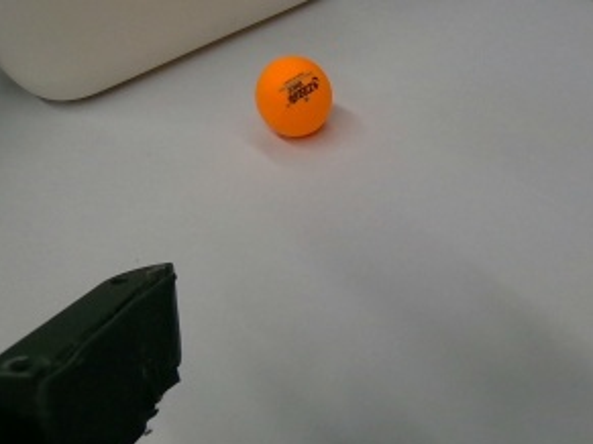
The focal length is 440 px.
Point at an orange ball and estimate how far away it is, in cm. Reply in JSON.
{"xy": [294, 88], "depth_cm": 21.3}
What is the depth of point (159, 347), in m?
0.068
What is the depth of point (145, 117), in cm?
26.0
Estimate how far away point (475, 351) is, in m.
0.157
